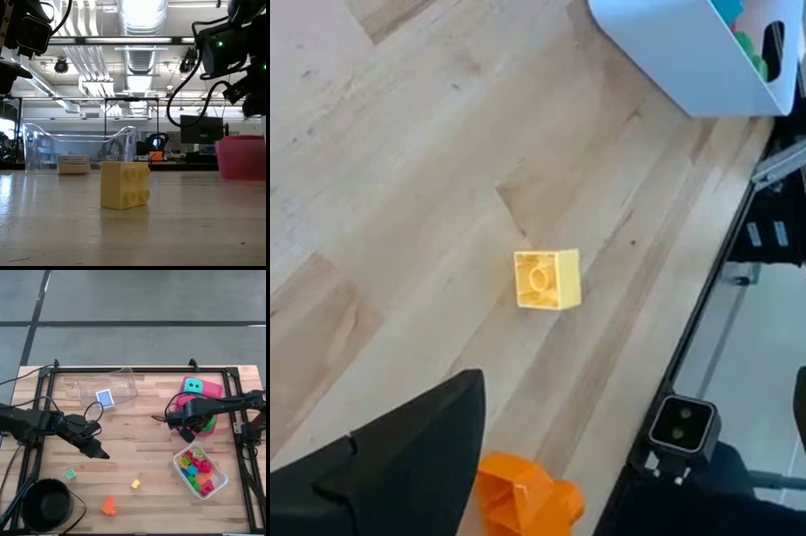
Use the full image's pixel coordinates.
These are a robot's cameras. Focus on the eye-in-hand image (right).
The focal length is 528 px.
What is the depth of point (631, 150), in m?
0.389
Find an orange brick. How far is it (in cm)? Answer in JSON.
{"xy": [525, 507], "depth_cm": 27.1}
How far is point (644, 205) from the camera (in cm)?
40.8
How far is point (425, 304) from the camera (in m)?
0.252
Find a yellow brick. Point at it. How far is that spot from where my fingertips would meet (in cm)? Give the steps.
Where the fingertips would meet: pixel (646, 389), depth: about 11.0 cm
Yellow brick: pixel (546, 276), depth: about 28.9 cm
Ahead = object depth - fingertip depth = 28.9 - 11.0 = 17.9 cm
Right of the fingertips: about -3.8 cm
Down from the fingertips: about -3.0 cm
Distance = sqrt(ahead^2 + right^2 + down^2) = sqrt(17.9^2 + (-3.8)^2 + (-3.0)^2) = 18.5 cm
